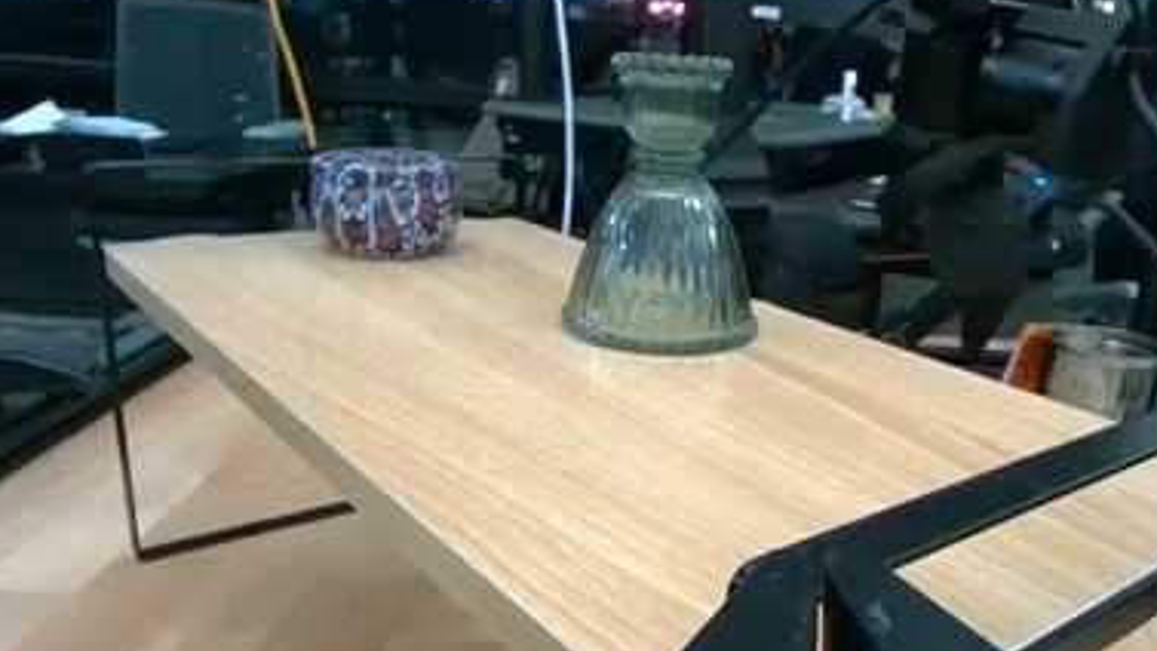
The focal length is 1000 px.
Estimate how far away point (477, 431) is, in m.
0.248
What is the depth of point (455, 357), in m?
0.300
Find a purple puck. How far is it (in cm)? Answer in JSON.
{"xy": [382, 204], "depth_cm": 40.8}
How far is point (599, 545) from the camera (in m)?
0.197
